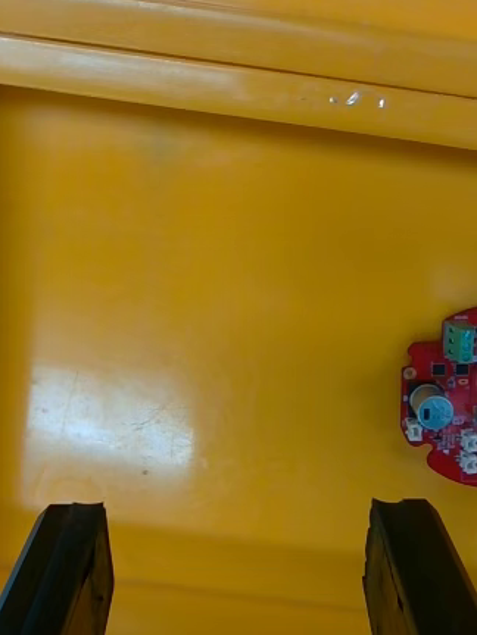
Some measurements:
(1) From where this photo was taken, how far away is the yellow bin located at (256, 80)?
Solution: 17.0 centimeters.
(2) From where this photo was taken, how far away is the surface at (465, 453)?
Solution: 28.2 centimeters.
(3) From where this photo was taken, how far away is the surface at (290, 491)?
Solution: 31.6 centimeters.
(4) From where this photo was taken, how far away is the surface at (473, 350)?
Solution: 27.0 centimeters.
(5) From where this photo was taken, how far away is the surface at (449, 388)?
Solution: 27.6 centimeters.
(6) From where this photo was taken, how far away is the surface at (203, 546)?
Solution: 33.5 centimeters.
